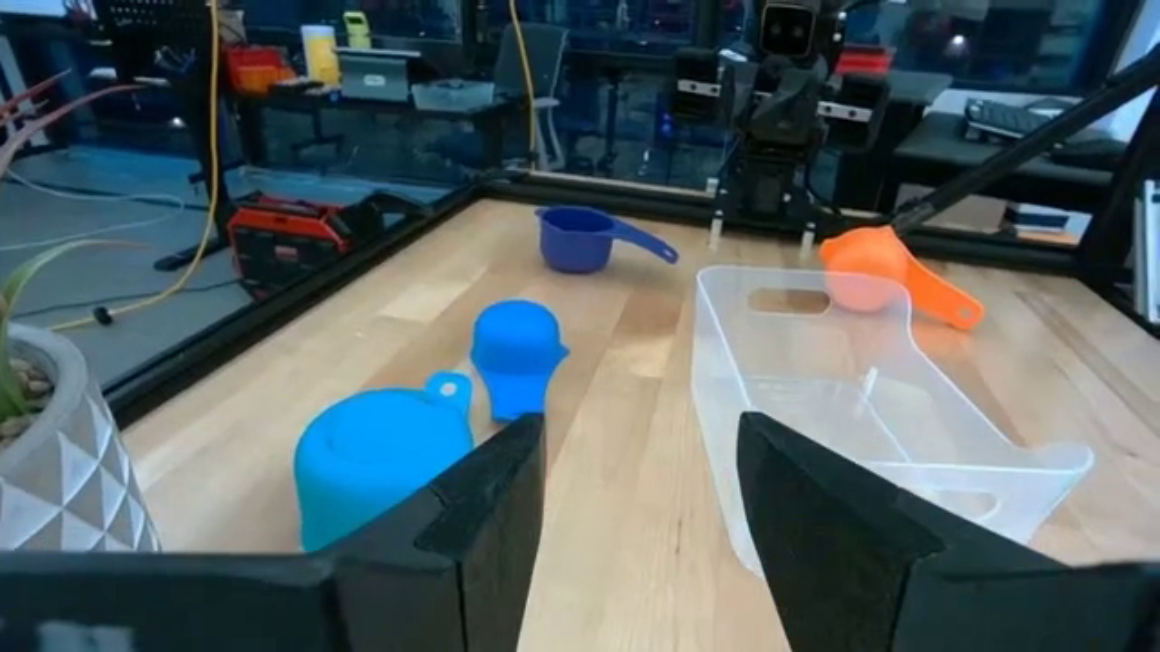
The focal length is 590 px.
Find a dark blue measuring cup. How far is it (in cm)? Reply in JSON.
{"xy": [582, 229], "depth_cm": 59.4}
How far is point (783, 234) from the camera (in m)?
0.715
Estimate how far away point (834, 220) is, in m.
0.695
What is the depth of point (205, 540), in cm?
26.5
